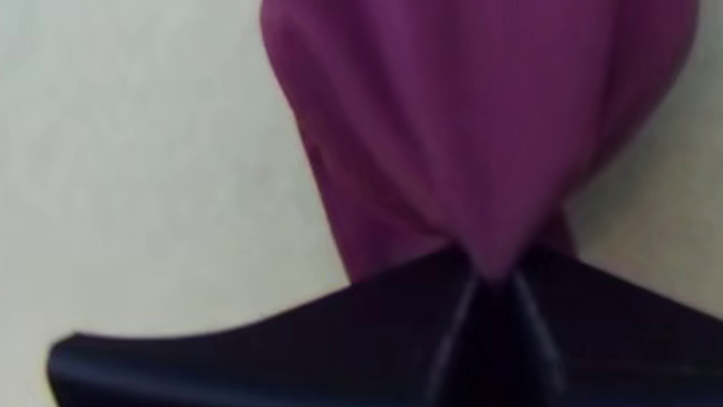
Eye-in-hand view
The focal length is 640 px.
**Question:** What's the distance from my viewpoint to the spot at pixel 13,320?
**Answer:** About 20.6 cm

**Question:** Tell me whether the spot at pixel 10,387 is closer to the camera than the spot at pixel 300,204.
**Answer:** No

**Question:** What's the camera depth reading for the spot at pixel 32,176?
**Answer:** About 20.4 cm

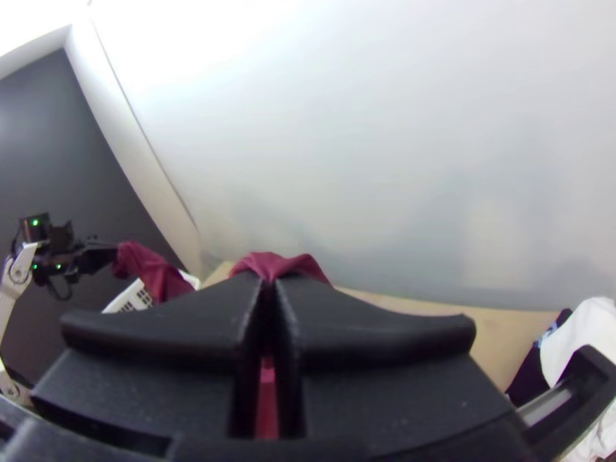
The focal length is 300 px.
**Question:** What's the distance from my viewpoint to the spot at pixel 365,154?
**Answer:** About 63.6 cm

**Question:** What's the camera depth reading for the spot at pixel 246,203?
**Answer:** About 99.5 cm

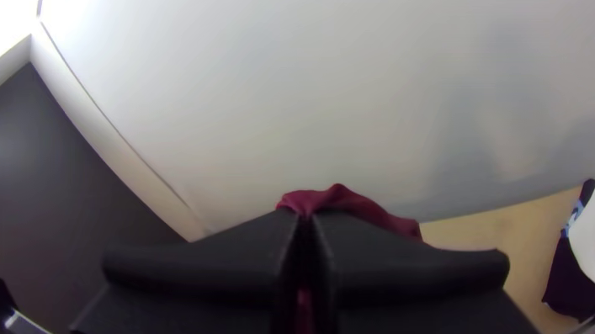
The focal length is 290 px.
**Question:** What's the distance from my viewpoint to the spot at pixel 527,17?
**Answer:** About 30.1 cm

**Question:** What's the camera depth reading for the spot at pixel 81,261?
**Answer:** About 130.1 cm

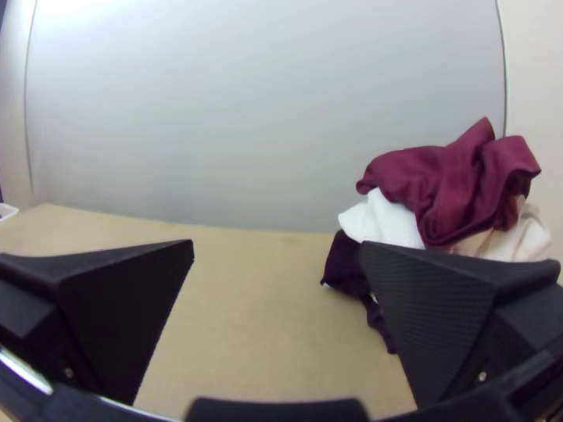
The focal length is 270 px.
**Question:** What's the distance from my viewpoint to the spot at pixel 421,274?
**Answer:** About 6.7 cm

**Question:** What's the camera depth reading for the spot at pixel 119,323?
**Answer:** About 5.9 cm

